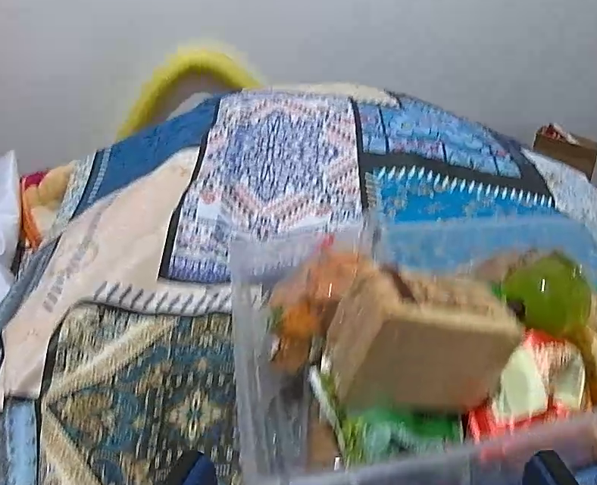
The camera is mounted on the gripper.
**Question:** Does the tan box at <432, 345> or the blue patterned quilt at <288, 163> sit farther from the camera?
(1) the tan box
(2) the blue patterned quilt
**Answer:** (2) the blue patterned quilt

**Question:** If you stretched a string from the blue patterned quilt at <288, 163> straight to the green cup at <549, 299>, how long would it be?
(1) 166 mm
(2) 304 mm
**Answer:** (2) 304 mm

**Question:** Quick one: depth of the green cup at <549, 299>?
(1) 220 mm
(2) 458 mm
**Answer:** (1) 220 mm

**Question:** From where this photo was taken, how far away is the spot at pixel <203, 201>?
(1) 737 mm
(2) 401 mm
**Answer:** (2) 401 mm

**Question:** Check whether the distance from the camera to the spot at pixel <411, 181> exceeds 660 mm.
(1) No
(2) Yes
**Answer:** (1) No

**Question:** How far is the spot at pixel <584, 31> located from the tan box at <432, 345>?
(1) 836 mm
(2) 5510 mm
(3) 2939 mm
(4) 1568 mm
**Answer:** (4) 1568 mm

